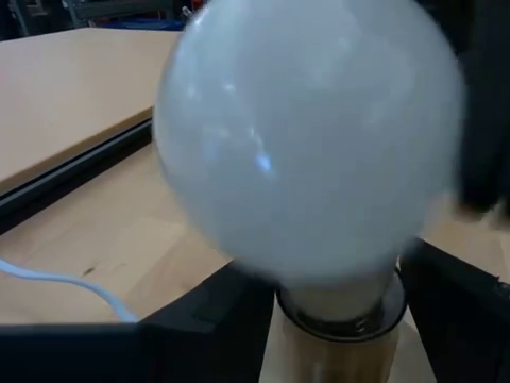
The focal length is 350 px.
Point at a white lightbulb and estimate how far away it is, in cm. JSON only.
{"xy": [308, 112], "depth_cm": 5.2}
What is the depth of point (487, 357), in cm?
6.4
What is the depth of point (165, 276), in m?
0.214
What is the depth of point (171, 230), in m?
0.252
